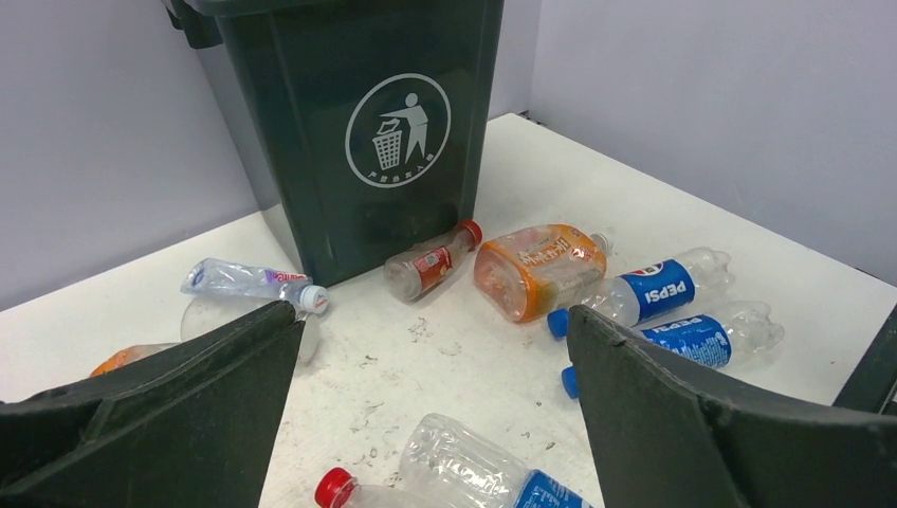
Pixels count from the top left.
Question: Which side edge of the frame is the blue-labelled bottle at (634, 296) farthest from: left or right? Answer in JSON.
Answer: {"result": "left"}

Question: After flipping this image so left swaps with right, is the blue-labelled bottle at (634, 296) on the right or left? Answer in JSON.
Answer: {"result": "left"}

